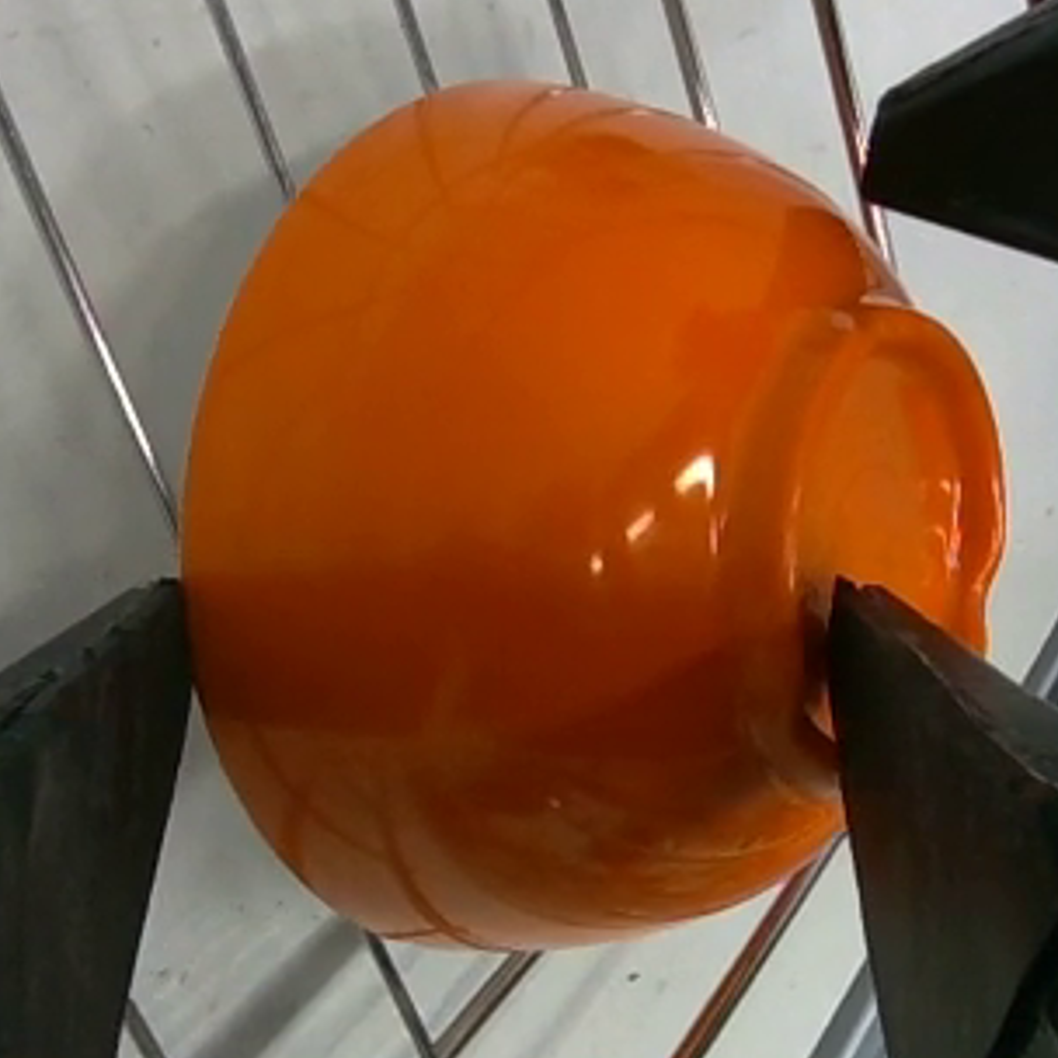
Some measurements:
Operator: Teleop here, how wide is the orange bowl so I can set the jaws? I need it in millimetres.
Robot: Probably around 80 mm.
